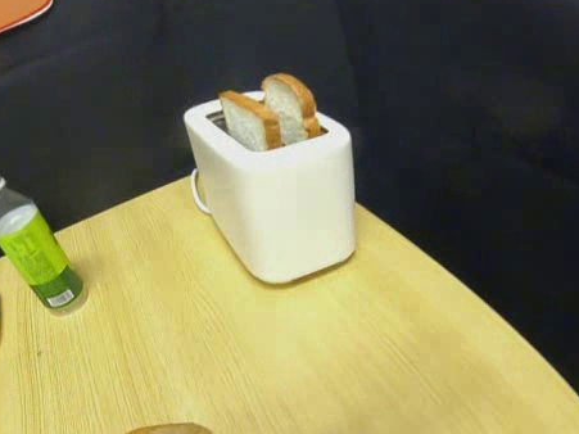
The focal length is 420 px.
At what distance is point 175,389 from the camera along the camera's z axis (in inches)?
12.94

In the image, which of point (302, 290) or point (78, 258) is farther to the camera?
point (78, 258)

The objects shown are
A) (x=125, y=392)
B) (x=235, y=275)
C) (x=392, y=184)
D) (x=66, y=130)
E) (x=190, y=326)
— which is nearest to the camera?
(x=125, y=392)

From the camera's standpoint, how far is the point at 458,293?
399mm

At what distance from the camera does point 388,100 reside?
0.769 m

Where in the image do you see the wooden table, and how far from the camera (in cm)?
(337,376), 33.2 cm

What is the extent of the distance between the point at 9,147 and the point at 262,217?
1.452 ft

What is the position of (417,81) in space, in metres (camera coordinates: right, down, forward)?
(0.255, -0.277, 0.699)

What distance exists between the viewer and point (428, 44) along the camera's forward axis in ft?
2.101

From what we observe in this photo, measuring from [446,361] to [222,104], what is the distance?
1.194 feet

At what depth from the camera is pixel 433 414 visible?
289mm

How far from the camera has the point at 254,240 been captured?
0.400m

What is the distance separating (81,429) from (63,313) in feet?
0.616

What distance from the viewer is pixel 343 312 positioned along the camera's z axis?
0.396 meters

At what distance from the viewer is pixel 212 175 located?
1.472ft

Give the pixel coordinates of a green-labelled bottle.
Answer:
[32, 244]

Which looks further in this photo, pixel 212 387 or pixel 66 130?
pixel 66 130

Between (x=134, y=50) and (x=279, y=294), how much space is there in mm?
471

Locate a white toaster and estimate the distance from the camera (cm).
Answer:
(274, 190), 36.5 cm

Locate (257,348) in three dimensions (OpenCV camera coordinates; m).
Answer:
(-0.025, 0.138, 0.366)
